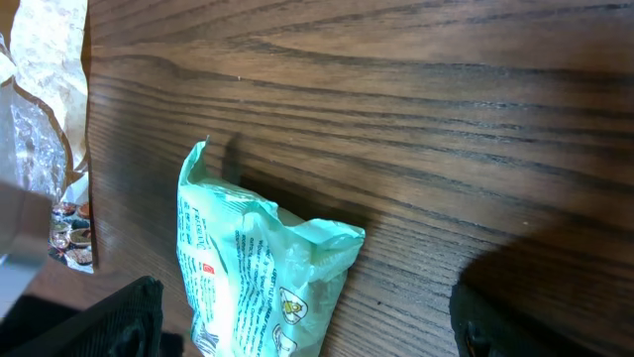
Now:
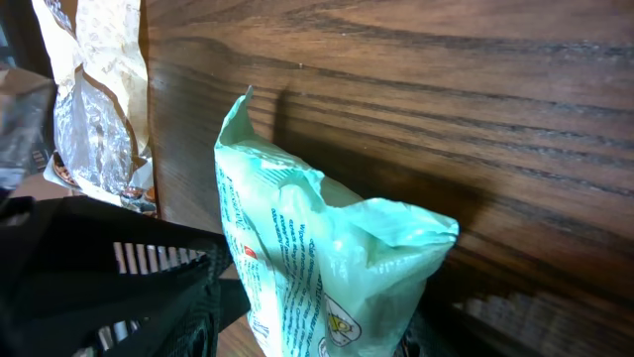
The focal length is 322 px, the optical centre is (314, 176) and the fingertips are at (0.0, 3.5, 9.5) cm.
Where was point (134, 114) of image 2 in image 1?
[71, 128]
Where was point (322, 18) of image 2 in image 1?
[255, 42]
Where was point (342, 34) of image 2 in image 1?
[270, 54]
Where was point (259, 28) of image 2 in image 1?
[204, 49]
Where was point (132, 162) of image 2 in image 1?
[66, 176]
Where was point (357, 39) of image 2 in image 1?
[281, 57]
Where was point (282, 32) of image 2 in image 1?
[224, 52]
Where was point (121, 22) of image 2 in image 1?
[63, 39]
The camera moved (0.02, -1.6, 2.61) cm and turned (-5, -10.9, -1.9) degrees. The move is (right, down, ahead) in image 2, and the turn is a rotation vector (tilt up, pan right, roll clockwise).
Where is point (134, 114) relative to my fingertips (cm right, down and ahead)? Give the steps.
Same point in image 1: (71, 128)
Lens distortion: small
Corrected for the turn = (71, 128) rotated by (5, 10.9, 1.9) degrees = (155, 99)
Shift in x = 155 - 134 = 21 px
Pixels from centre = 155 - 314 = -159 px
Depth = (focal length × move right - pixels from centre × move ahead) / shift = (322 × 0.02 - (-159) × 2.61) / 21 = (6.44 - (-414.99)) / 21 = 421.43 / 21 = 20.1 cm
Right of the camera = (x - centre x) × depth / focal length = (134 - 314) × 20.1 / 322 = -11.2 cm
Down from the camera = (y - centre y) × depth / focal length = (114 - 176) × 20.1 / 322 = -3.9 cm
Offset = (right, down, depth) - fingertips = (-11.2, -3.9, 20.1) - (0.0, 3.5, 9.5) = (-11.2, -7.4, 10.6) cm
Would the fingertips close on that exact spot? no
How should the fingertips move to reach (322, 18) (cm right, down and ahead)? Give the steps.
Same point in image 1: (255, 42)
Lens distortion: small
Corrected for the turn = (255, 42) rotated by (5, 10.9, 1.9) degrees = (321, 9)
Shift in y = 9 - 18 = -9 px, too small to triangulate
Depth by eye ≈ 8.9 cm
Right of the camera = (x - centre x) × depth / focal length = (322 - 314) × 8.9 / 322 = 0.2 cm
Down from the camera = (y - centre y) × depth / focal length = (18 - 176) × 8.9 / 322 = -4.4 cm
Offset = (right, down, depth) - fingertips = (0.2, -4.4, 8.9) - (0.0, 3.5, 9.5) = (0.2, -7.9, -0.6) cm
Would the fingertips close on that exact spot? no
